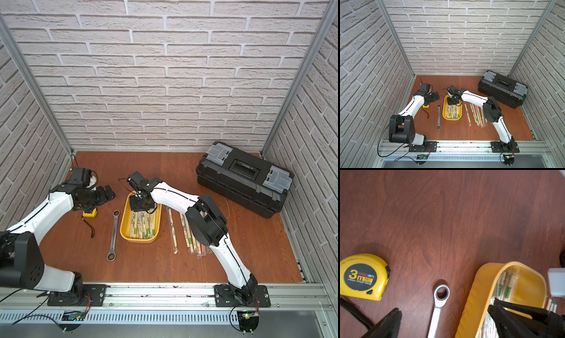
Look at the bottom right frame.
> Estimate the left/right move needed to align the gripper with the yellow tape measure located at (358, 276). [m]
left: 0.115 m
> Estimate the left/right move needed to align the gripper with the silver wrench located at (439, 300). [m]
left: 0.018 m
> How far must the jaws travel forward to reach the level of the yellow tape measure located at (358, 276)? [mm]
~37 mm
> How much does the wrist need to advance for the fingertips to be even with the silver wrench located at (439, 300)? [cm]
~6.4 cm
